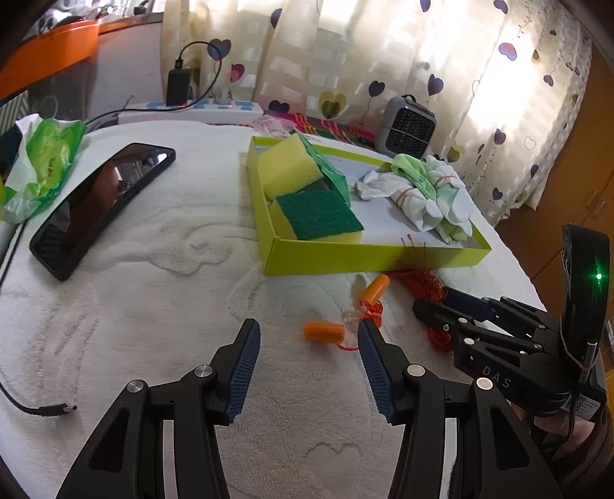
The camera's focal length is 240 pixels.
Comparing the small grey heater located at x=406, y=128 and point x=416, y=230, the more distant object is the small grey heater located at x=406, y=128.
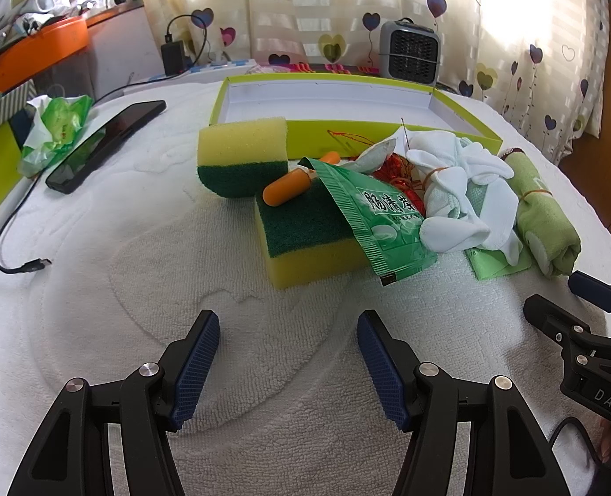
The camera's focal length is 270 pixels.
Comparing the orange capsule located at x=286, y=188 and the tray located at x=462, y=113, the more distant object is the tray.
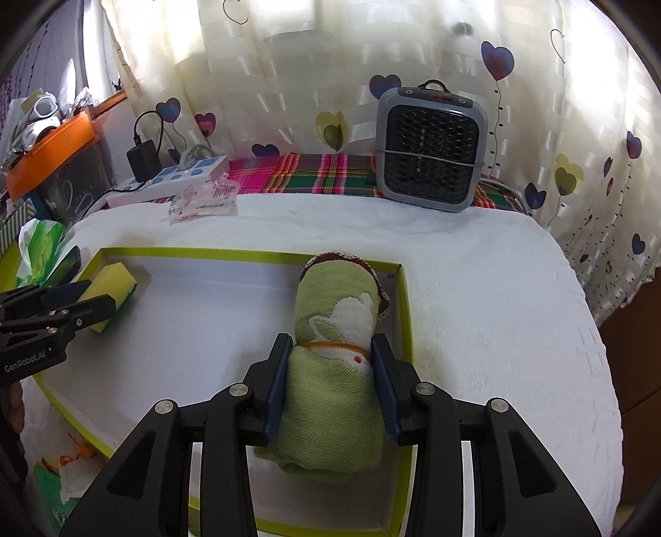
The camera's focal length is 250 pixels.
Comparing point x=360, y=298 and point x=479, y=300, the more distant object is point x=479, y=300.
